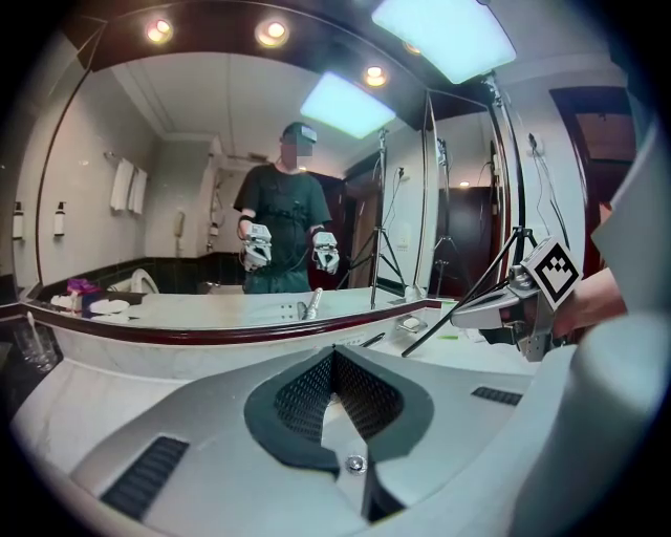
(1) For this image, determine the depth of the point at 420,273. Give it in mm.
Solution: The camera is 895 mm from the point at 420,273.
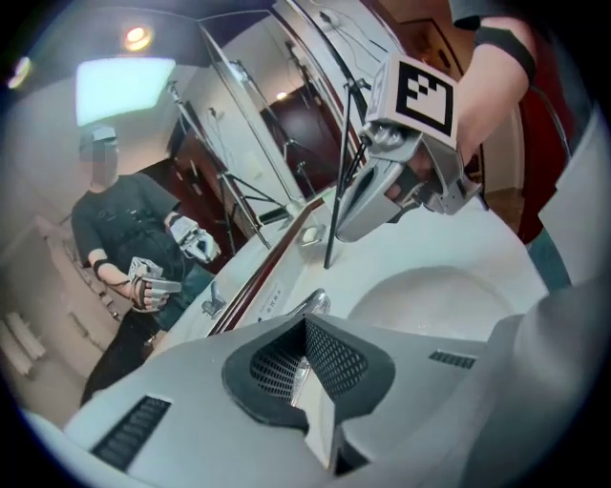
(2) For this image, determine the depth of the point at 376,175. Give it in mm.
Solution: The camera is 125 mm from the point at 376,175.
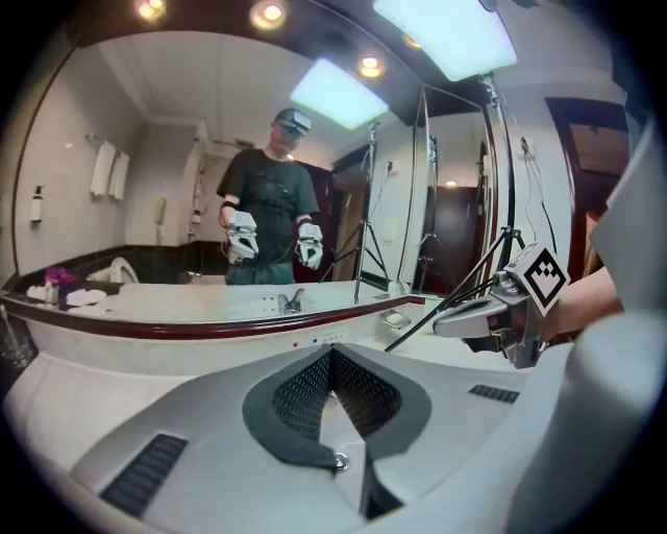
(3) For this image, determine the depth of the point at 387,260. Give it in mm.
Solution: The camera is 1015 mm from the point at 387,260.
